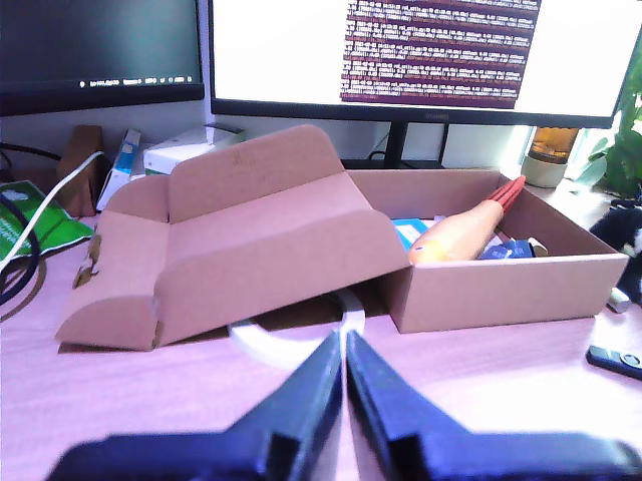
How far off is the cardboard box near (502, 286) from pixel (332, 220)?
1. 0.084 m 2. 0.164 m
2
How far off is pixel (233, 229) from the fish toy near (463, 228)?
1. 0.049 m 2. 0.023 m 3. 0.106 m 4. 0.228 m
4
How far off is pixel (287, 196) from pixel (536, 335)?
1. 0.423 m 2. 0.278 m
2
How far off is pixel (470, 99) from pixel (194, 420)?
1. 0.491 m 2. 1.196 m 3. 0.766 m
1
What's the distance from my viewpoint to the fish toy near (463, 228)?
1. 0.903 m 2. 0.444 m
2
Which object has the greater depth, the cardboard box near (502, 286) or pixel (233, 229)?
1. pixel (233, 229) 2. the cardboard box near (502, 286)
1
